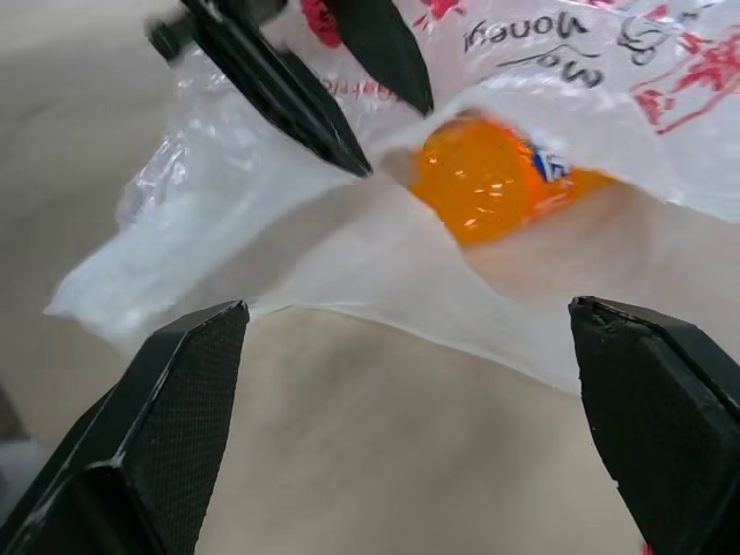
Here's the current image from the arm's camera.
measured depth of pixel (568, 44) (m): 0.174
3D dist pixel (618, 466) to pixel (704, 532) (m): 0.018
distance between pixel (124, 401) and pixel (568, 44) (m): 0.191
estimated depth of pixel (704, 532) (m): 0.060
camera-nearest of pixel (319, 472) and pixel (124, 401): pixel (124, 401)
camera depth of pixel (717, 392) (m): 0.061
